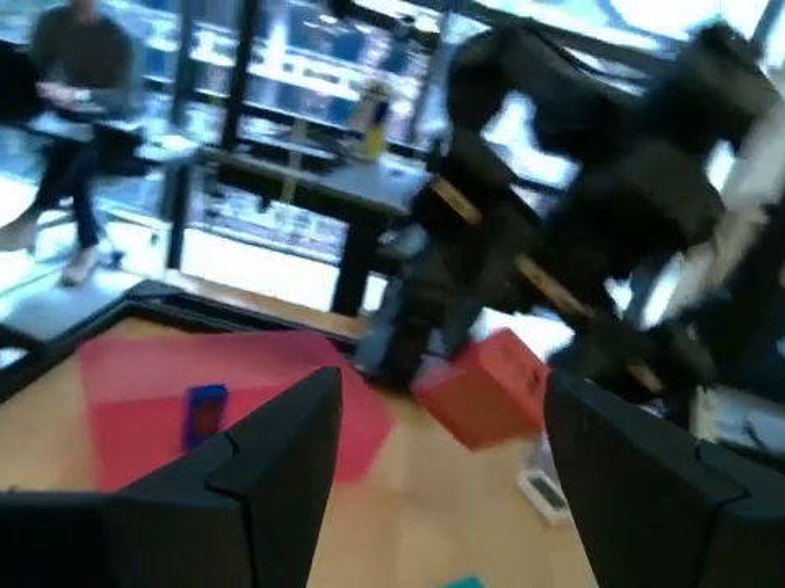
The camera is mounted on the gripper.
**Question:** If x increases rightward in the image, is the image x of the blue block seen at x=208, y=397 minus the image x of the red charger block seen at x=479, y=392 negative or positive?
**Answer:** negative

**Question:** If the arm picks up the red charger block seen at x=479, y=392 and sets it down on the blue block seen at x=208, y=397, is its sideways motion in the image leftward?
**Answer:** yes

